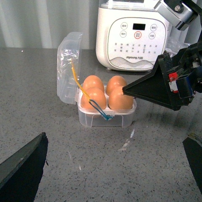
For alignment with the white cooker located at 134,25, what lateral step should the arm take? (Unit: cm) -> 7.6 cm right
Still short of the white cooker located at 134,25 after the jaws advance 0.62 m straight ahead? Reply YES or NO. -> NO
